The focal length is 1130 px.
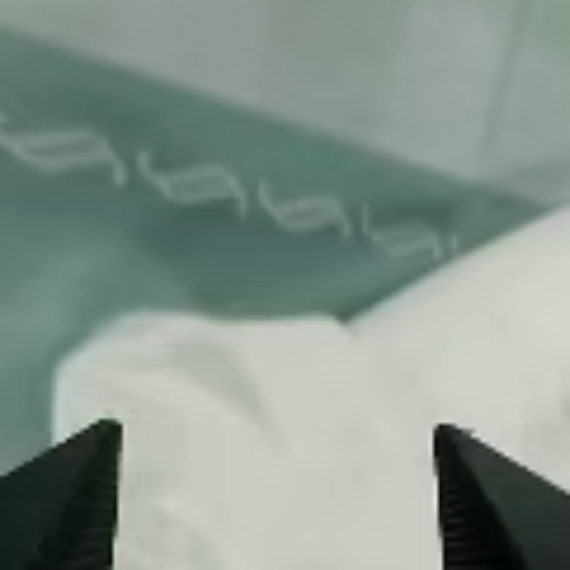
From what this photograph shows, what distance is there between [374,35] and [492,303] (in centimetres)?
9.1

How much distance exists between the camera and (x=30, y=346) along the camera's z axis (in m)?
0.237

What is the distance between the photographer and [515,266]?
32.6 centimetres

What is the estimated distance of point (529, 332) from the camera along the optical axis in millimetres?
337

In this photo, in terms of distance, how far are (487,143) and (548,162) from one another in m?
0.027

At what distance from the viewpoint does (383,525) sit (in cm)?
31.5

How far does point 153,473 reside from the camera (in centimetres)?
26.3

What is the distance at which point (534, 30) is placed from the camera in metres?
0.306

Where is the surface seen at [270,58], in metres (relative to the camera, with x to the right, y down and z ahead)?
(-0.003, -0.051, 0.256)

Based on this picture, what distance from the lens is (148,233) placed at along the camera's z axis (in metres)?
0.248

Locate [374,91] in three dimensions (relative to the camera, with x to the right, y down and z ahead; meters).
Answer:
(0.022, -0.047, 0.277)

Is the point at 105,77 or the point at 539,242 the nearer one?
the point at 105,77

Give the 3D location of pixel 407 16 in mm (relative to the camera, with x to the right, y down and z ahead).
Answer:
(30, -66, 278)

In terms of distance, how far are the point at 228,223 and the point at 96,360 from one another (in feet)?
0.142

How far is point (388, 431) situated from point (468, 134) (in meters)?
0.083

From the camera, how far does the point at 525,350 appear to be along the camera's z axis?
0.337 meters

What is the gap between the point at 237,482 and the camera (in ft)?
0.918

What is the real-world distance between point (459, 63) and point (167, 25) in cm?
8.8

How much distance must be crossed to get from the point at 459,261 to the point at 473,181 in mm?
22

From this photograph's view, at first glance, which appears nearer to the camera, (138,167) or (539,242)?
(138,167)
